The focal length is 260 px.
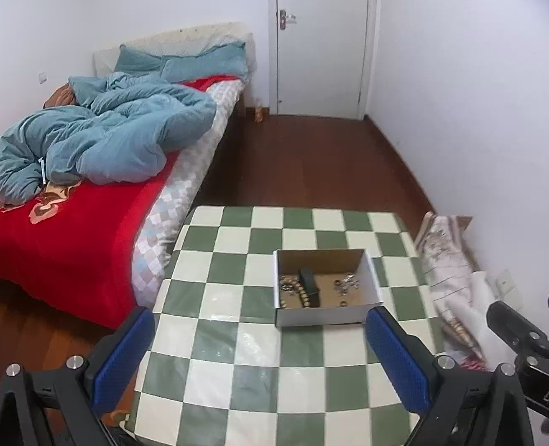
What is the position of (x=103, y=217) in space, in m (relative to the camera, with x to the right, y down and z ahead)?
(-0.433, -0.019, 0.547)

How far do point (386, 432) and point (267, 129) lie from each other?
7.038 ft

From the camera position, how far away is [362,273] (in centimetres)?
48.2

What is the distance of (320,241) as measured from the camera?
58.4cm

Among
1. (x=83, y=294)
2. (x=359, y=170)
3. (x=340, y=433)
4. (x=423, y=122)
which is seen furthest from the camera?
(x=359, y=170)

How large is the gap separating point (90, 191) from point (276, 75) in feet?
6.61

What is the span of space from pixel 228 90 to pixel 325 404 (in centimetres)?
164.2

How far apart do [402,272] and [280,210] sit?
0.34 meters

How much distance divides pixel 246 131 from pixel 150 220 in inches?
65.09

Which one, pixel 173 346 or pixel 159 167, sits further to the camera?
pixel 159 167

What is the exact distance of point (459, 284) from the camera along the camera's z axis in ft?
2.41

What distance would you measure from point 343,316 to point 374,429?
213 mm

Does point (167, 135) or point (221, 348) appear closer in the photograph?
point (221, 348)

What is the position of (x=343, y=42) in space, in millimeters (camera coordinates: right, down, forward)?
(641, -1616, 1827)

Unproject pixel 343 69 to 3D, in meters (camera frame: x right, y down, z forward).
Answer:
(0.653, -1.427, 2.015)

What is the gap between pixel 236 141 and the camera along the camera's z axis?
75.48 inches

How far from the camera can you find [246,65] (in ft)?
6.02

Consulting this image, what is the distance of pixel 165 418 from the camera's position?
0.29 meters

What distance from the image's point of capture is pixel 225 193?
1434mm

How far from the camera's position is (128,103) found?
35.40 inches

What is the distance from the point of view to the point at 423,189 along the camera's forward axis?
1397 mm

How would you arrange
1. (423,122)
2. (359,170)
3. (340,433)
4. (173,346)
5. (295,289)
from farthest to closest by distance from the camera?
(359,170), (423,122), (295,289), (173,346), (340,433)

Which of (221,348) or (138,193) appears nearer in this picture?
(221,348)
